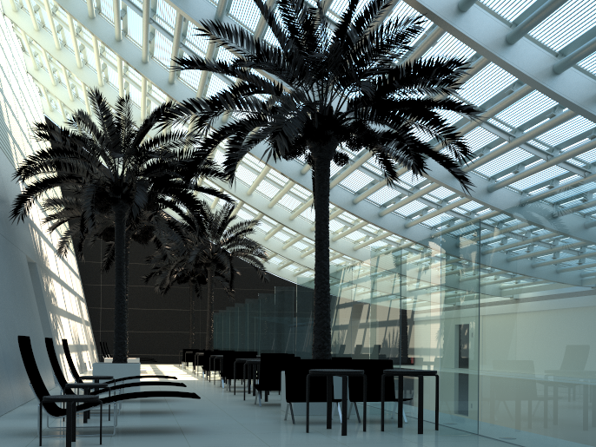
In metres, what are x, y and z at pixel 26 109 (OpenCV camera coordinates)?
(-10.13, -4.14, 29.91)

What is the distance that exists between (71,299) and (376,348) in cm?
2142

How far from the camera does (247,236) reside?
119ft

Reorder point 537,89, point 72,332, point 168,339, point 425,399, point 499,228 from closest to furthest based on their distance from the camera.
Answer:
point 499,228, point 425,399, point 537,89, point 72,332, point 168,339

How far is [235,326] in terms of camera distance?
28.2 meters

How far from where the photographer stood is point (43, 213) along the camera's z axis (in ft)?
86.6

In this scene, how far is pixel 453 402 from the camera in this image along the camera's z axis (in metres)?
8.86

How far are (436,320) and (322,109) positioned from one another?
413cm

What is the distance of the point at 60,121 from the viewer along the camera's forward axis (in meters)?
41.4

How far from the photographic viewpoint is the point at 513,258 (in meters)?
8.35

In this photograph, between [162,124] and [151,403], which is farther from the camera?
[151,403]

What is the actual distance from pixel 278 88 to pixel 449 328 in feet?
16.9

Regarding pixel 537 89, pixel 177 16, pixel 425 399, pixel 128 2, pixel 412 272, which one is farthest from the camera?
pixel 128 2

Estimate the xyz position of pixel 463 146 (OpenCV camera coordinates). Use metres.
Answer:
(2.71, -1.24, 12.62)

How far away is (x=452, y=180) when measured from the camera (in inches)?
749

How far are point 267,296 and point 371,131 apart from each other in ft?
36.6

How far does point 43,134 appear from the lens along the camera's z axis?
15948 millimetres

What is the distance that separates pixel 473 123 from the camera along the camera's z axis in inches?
632

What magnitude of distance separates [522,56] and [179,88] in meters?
13.5

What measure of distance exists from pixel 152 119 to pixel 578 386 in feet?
38.4

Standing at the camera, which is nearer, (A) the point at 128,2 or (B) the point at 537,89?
(B) the point at 537,89

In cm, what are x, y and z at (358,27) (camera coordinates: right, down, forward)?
(98, -309, 1273)

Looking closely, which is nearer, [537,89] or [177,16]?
[537,89]
